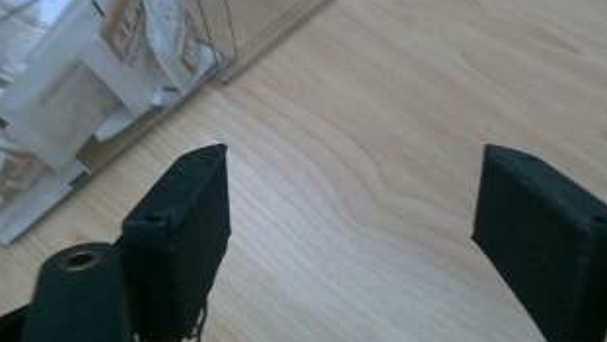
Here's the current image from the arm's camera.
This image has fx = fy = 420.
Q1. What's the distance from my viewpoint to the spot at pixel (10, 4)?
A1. approx. 195 millimeters

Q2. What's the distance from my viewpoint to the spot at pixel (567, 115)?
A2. approx. 239 millimeters

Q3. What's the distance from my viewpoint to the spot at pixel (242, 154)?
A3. approx. 235 millimeters

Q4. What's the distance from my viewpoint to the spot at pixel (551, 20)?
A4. approx. 277 millimeters

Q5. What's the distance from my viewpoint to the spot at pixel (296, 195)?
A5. approx. 221 millimeters

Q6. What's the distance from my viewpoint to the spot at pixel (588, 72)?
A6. approx. 253 millimeters

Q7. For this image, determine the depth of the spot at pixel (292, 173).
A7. approx. 227 millimeters

